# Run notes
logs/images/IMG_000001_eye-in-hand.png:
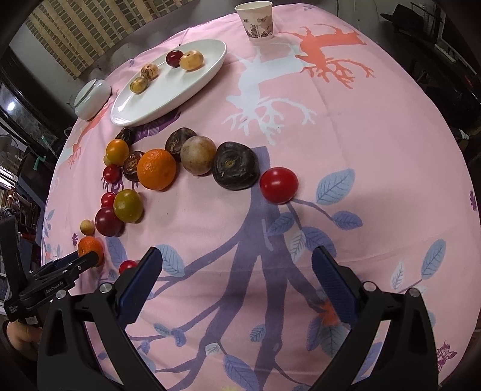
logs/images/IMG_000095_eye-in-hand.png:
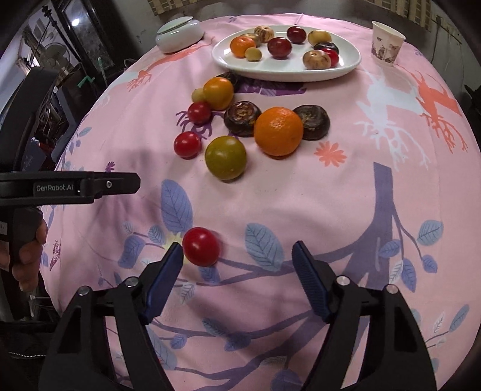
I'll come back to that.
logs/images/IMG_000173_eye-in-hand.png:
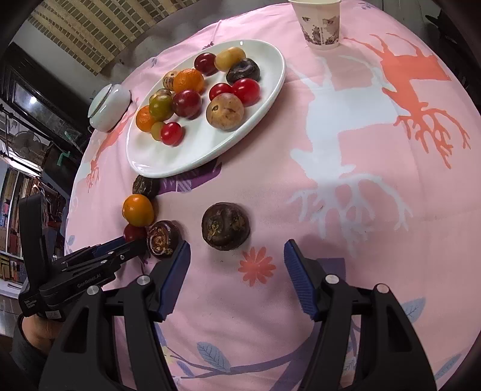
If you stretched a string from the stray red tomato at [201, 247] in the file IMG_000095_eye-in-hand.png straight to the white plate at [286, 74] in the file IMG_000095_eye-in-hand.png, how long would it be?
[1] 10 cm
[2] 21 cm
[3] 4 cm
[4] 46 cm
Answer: 2
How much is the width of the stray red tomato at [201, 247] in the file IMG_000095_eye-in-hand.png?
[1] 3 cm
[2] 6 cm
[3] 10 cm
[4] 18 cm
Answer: 1
